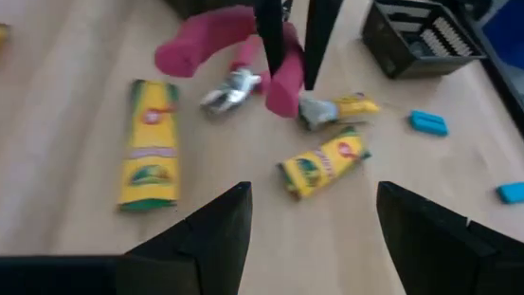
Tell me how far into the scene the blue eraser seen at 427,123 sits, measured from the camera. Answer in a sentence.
From where the picture was taken, the blue eraser seen at 427,123 is about 14.3 inches away.
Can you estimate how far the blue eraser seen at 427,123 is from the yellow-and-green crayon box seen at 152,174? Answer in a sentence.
distance from the yellow-and-green crayon box seen at 152,174 to the blue eraser seen at 427,123 is roughly 12.1 inches
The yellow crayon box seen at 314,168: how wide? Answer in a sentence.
A grasp on the yellow crayon box seen at 314,168 requires a jaw opening of about 1.1 inches.
